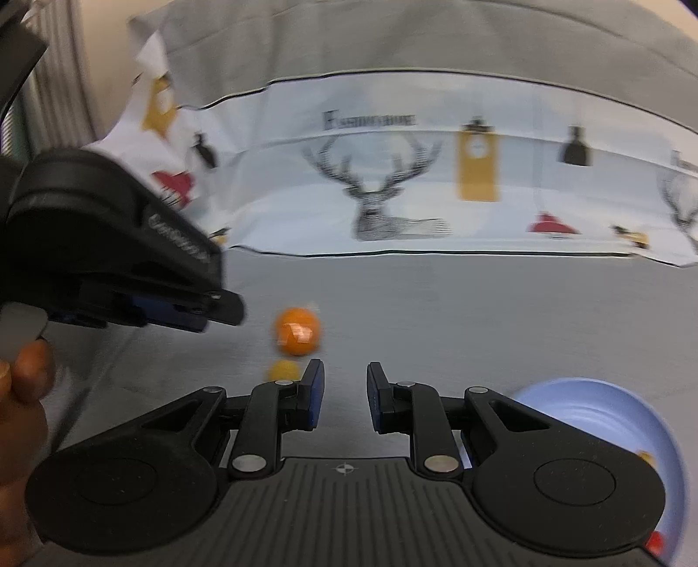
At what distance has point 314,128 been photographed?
0.425 meters

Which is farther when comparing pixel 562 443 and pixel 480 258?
pixel 480 258

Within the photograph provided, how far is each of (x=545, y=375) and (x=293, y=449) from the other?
0.677ft

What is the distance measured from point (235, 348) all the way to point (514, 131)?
459 mm

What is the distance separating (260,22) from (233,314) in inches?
18.00

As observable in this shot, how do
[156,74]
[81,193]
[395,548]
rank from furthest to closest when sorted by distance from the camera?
[156,74], [81,193], [395,548]

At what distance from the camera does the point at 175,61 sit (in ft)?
1.280

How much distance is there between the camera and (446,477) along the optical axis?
0.053m

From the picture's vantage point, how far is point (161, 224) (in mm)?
89

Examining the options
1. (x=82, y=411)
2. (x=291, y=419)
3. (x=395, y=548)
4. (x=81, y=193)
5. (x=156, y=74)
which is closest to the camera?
(x=395, y=548)

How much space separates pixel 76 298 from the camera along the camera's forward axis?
11.7 centimetres

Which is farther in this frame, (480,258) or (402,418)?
(480,258)

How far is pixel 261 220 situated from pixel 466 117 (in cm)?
32.7

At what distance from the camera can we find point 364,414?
22.6 cm

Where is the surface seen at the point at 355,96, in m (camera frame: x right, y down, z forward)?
(0.013, -0.273, 0.396)

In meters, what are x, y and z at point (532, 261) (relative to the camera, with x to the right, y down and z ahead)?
(0.214, -0.035, 0.331)

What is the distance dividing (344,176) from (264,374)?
0.324m

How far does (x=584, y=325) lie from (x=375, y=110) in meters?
0.377

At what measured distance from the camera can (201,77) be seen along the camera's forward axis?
1.307ft

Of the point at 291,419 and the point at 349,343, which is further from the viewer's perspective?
the point at 349,343

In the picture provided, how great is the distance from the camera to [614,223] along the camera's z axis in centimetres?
37.7

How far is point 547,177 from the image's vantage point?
1.335ft

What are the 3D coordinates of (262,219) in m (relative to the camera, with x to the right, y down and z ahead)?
(-0.117, -0.101, 0.435)
